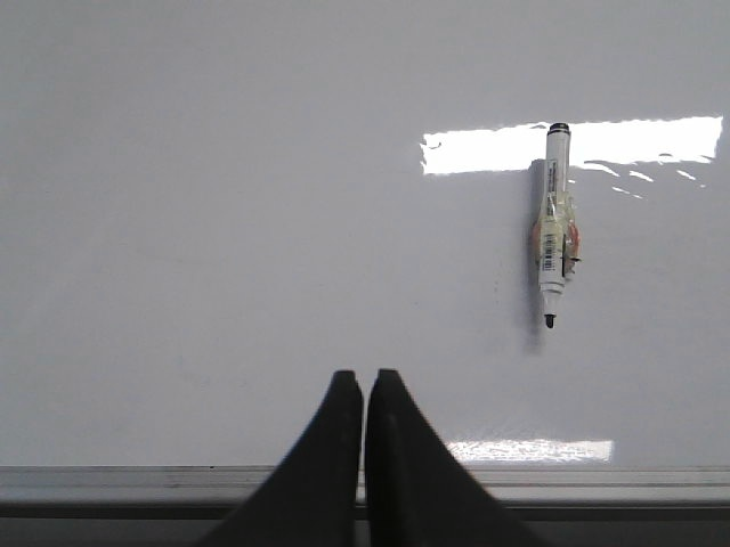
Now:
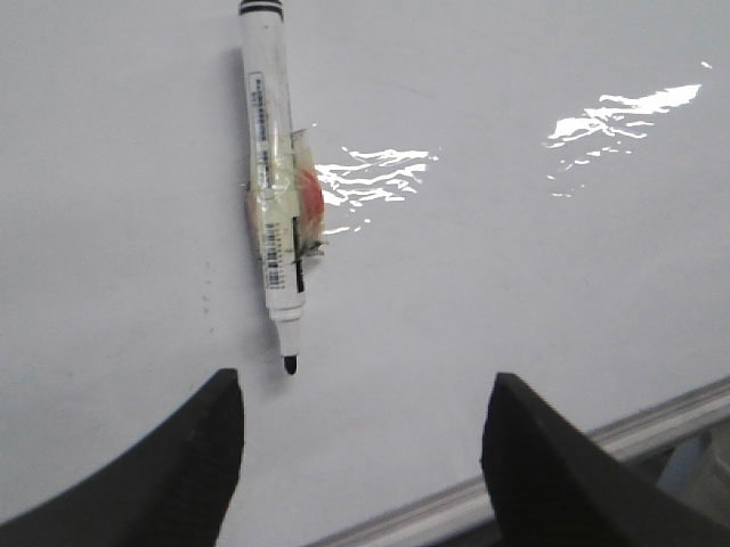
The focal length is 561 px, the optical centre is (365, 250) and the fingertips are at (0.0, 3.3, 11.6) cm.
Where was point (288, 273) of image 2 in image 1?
[557, 262]
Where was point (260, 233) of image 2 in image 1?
[542, 241]
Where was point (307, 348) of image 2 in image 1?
[560, 320]
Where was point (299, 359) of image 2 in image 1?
[555, 321]
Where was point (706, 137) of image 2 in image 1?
out of view
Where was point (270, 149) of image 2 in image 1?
[556, 196]
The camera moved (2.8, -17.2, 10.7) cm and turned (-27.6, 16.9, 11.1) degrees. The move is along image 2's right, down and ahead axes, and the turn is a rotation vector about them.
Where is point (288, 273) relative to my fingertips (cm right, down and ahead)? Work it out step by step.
Match in image 1: (557, 262)
Lens distortion: small
Corrected for the turn = (557, 262) rotated by (27.6, -16.9, -11.1) degrees = (366, -46)
Shift in y = -46 - 273 = -319 px
Pixels from centre = -46 - 250 = -296 px
Depth = (focal length * move down - pixels from centre * move ahead) / shift = (561 * (-17.2) - (-296) * 10.7) / (-319) = (-9649.2 - (-3167.2)) / (-319) = -6482 / (-319) = 20.3 cm
Right of the camera = (x - centre x) * depth / focal length = (288 - 365) * 20.3 / 561 = -2.8 cm
Down from the camera = (y - centre y) * depth / focal length = (273 - 250) * 20.3 / 561 = 0.8 cm
Offset = (right, down, depth) - fingertips = (-2.8, 0.8, 20.3) - (0.0, 3.3, 11.6) = (-2.8, -2.5, 8.7) cm
Between the fingers? no
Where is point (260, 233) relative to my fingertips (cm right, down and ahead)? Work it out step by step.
Match in image 1: (542, 241)
Lens distortion: small
Corrected for the turn = (542, 241) rotated by (27.6, -16.9, -11.1) degrees = (347, -70)
Shift in y = -70 - 233 = -303 px
Pixels from centre = -70 - 250 = -320 px
Depth = (focal length * move down - pixels from centre * move ahead) / shift = (561 * (-17.2) - (-320) * 10.7) / (-303) = (-9649.2 - (-3424)) / (-303) = -6225.2 / (-303) = 20.5 cm
Right of the camera = (x - centre x) * depth / focal length = (260 - 365) * 20.5 / 561 = -3.8 cm
Down from the camera = (y - centre y) * depth / focal length = (233 - 250) * 20.5 / 561 = -0.6 cm
Offset = (right, down, depth) - fingertips = (-3.8, -0.6, 20.5) - (0.0, 3.3, 11.6) = (-3.8, -3.9, 8.9) cm
Between the fingers? no
